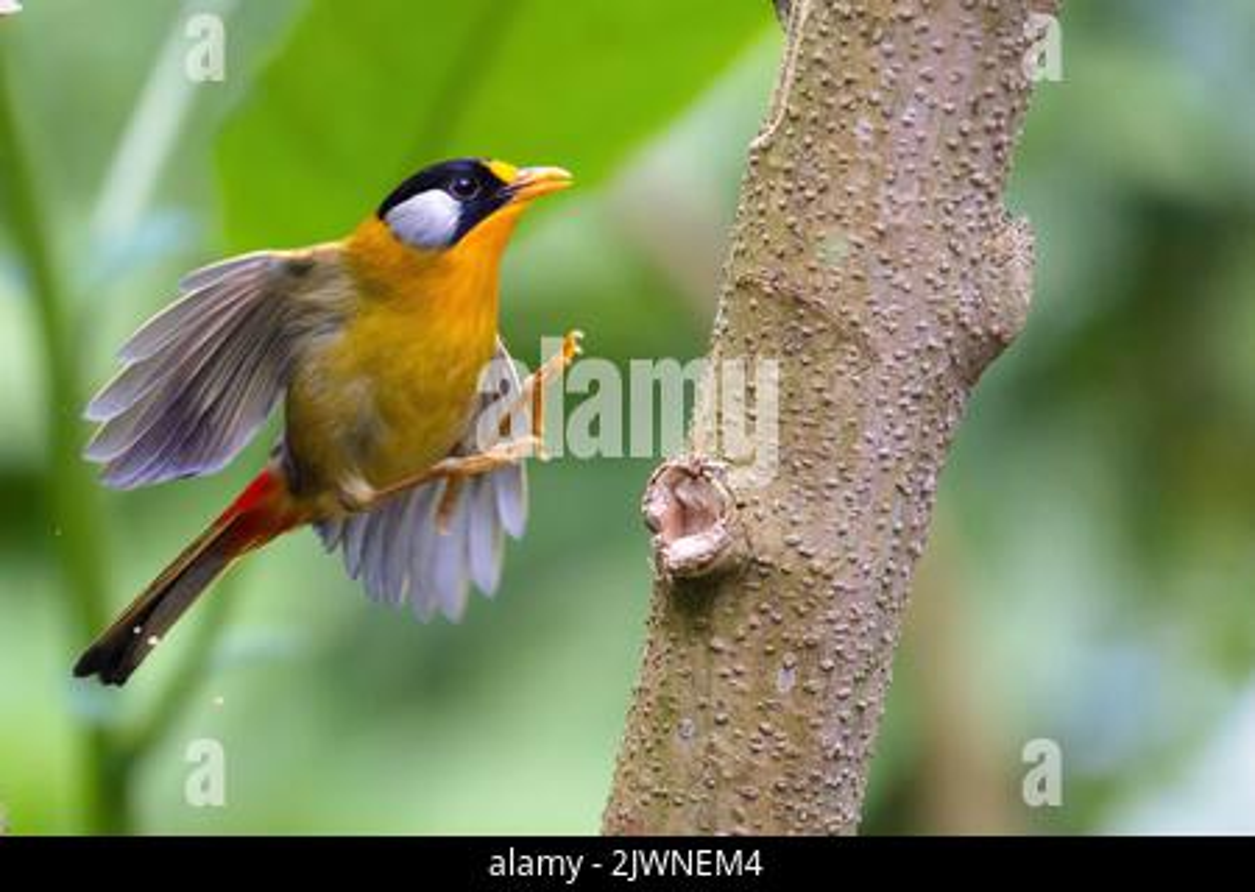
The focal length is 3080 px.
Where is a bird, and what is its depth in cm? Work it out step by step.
Position in the image: (341, 400)
Opposite edges: (73, 667), (570, 182)
Span in the image = √((570 - 73)² + (667 - 182)²) = 694 px
Physical span ≈ 16.2 cm
Depth = focal length · physical span / span in the image = 3080 · 16.2 / 694 = 71.9 cm
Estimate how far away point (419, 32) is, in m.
0.833
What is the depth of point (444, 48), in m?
0.825
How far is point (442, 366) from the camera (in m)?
0.711
